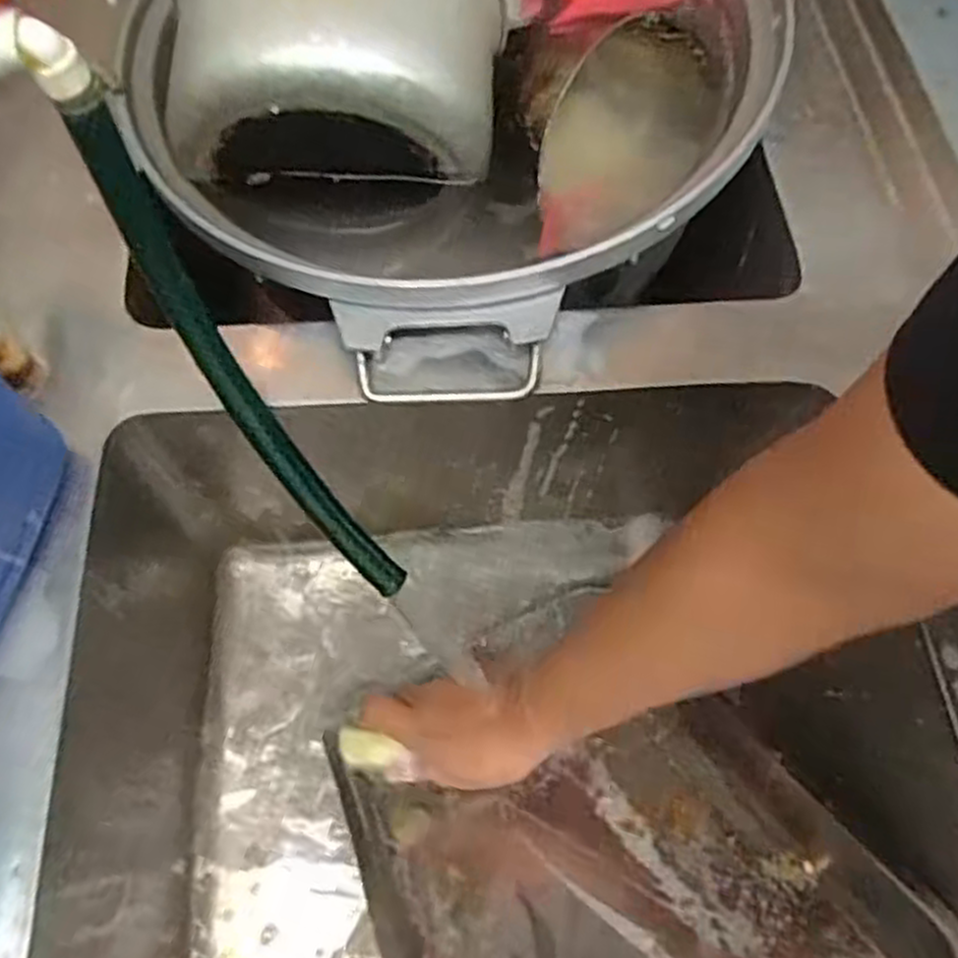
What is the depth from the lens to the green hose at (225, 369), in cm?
43.7
